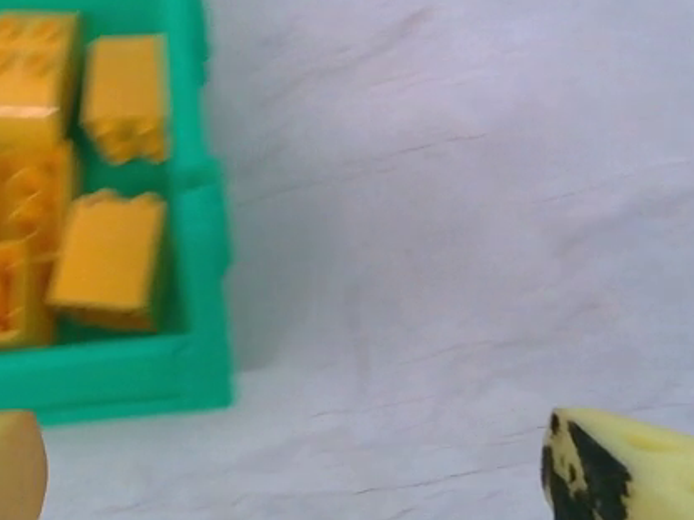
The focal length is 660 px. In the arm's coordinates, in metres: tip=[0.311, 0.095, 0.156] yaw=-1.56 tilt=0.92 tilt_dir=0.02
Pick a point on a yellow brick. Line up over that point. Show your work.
Yellow brick: pixel (25, 70)
Spot straight below the gripper: (298, 491)
Offset right in the image ≈ -0.099 m
Offset up in the image ≈ 0.142 m
Image right, in the arm's axes = (cos(yaw), sin(yaw)) = (cos(-1.56), sin(-1.56)) = (0.011, -1.000)
Image up, in the arm's axes = (-sin(yaw), cos(yaw)) = (1.000, 0.011)
Move = offset right × image right + offset up × image up = -0.099 × (0.011, -1.000) + 0.142 × (1.000, 0.011) = (0.141, 0.101) m
Goal = tip + move = (0.311, 0.095) + (0.141, 0.101) = (0.452, 0.196) m
Length of the move = √(0.141² + 0.101²) = 0.173 m
Already lined up (within 0.02 m)? 0.173 ≥ 0.02, so no
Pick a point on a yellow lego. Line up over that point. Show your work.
Yellow lego: pixel (125, 87)
Spot straight below the gripper: (298, 491)
Offset right in the image ≈ -0.064 m
Offset up in the image ≈ 0.141 m
Image right, in the arm's axes = (cos(yaw), sin(yaw)) = (cos(-1.56), sin(-1.56)) = (0.011, -1.000)
Image up, in the arm's axes = (-sin(yaw), cos(yaw)) = (1.000, 0.011)
Move = offset right × image right + offset up × image up = -0.064 × (0.011, -1.000) + 0.141 × (1.000, 0.011) = (0.140, 0.066) m
Goal = tip + move = (0.311, 0.095) + (0.140, 0.066) = (0.451, 0.161) m
Length of the move = √(0.140² + 0.066²) = 0.155 m
Already lined up (within 0.02 m)? 0.155 ≥ 0.02, so no
